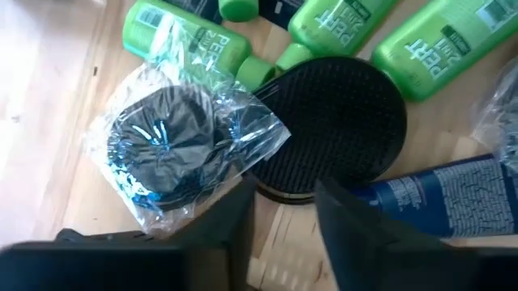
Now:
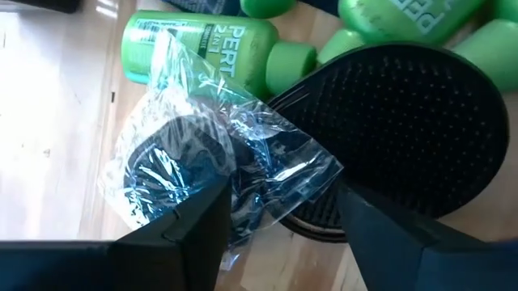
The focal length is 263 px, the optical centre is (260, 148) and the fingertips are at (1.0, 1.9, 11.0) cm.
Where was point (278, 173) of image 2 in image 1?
[244, 135]
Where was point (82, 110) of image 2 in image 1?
[62, 80]
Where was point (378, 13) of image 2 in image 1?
[316, 33]
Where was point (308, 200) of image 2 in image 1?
[263, 159]
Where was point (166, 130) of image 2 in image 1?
[158, 94]
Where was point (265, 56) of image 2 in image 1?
[238, 65]
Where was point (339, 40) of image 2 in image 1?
[293, 50]
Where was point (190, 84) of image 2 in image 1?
[185, 60]
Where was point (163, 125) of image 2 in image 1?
[156, 90]
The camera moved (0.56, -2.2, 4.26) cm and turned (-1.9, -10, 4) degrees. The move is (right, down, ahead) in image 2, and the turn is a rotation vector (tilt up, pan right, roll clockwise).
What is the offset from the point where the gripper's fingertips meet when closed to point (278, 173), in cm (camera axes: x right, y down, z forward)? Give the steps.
Match in image 1: (244, 135)
Lens distortion: small
Without the rotation = (244, 135) rotated by (1.9, 10, -4) degrees = (289, 126)
Parallax in y = 126 - 173 = -47 px
Pixels from centre = 126 - 148 = -22 px
Depth = (focal length * move down - pixels from centre * move ahead) / parallax = (263 * (-2.2) - (-22) * 4.26) / (-47) = (-578.6 - (-93.72)) / (-47) = -484.88 / (-47) = 10.3 cm
Right of the camera = (x - centre x) * depth / focal length = (278 - 260) * 10.3 / 263 = 0.7 cm
Down from the camera = (y - centre y) * depth / focal length = (173 - 148) * 10.3 / 263 = 1.0 cm
Offset = (right, down, depth) - fingertips = (0.7, 1.0, 10.3) - (1.0, 1.9, 11.0) = (-0.3, -0.9, -0.7) cm
If I closed now, would that point be between the fingertips? maybe
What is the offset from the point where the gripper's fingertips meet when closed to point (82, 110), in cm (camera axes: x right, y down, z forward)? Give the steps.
Match in image 1: (62, 80)
Lens distortion: small
Without the rotation = (62, 80) rotated by (1.9, 10, -4) degrees = (121, 89)
Parallax in x = 121 - 82 = 39 px
Pixels from centre = 121 - 260 = -139 px
Depth = (focal length * move right - pixels from centre * move ahead) / parallax = (263 * 0.56 - (-139) * 4.26) / 39 = (147.28 - (-592.14)) / 39 = 739.42 / 39 = 19.0 cm
Right of the camera = (x - centre x) * depth / focal length = (82 - 260) * 19.0 / 263 = -12.9 cm
Down from the camera = (y - centre y) * depth / focal length = (110 - 148) * 19.0 / 263 = -2.7 cm
Offset = (right, down, depth) - fingertips = (-12.9, -2.7, 19.0) - (1.0, 1.9, 11.0) = (-13.9, -4.6, 8.0) cm
If I closed now, would that point be between the fingertips? no
